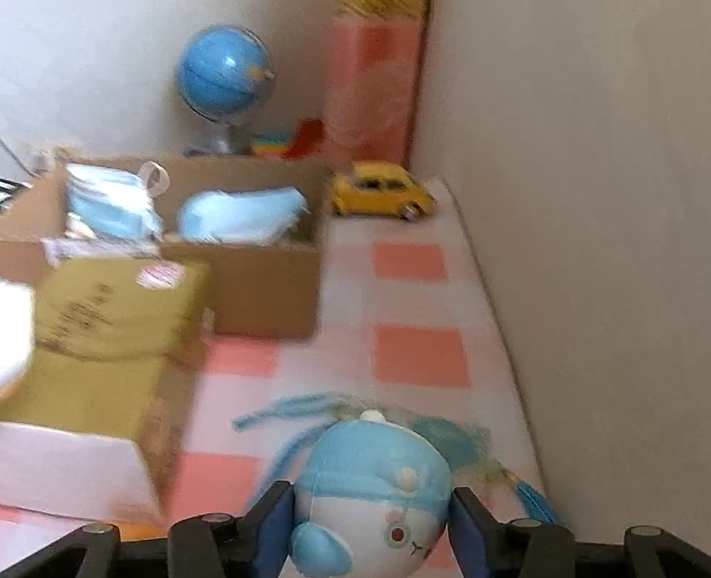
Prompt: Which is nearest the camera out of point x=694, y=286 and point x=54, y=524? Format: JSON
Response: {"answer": "point x=694, y=286"}

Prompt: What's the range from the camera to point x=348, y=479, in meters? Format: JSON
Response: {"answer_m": 0.123}

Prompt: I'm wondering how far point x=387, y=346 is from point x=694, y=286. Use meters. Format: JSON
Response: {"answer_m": 0.197}

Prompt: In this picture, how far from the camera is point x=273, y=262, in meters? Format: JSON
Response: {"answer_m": 0.295}

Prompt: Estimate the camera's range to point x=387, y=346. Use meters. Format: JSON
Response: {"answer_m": 0.325}

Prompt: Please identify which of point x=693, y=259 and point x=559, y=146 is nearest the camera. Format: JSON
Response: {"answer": "point x=693, y=259"}

